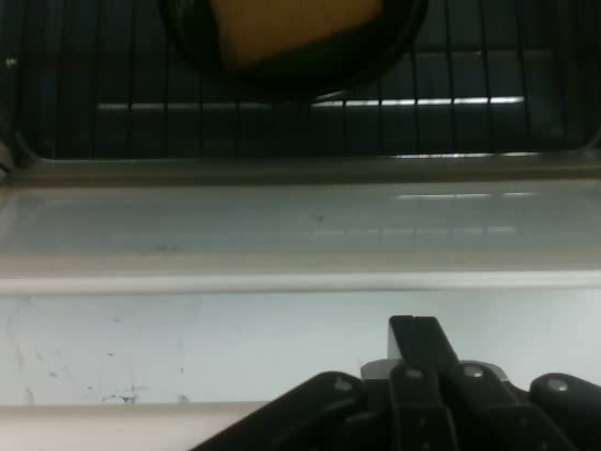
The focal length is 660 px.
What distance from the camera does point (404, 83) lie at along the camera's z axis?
449 millimetres

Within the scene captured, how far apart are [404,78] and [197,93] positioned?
141 millimetres

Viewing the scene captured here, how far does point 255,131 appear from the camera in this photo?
0.45 m

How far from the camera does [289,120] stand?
45.1 cm

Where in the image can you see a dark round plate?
(399, 33)

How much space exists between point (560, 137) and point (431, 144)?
8.3 cm

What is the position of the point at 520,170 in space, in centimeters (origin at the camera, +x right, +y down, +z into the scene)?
(14.1, -3.5, 42.1)

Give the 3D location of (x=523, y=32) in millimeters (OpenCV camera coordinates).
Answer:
(151, -131, 451)

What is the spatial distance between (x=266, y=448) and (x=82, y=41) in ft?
1.35

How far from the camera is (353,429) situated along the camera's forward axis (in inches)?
4.91

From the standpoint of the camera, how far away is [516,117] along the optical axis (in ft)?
1.45

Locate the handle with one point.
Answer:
(122,433)

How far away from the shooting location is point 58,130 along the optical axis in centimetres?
45.1

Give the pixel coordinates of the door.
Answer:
(307, 229)

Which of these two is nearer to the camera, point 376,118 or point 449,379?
point 449,379

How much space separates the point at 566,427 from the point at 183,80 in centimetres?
37.9

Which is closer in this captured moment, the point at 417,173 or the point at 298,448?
the point at 298,448

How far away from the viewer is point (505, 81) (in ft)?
1.46

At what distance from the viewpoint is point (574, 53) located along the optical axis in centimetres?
43.9
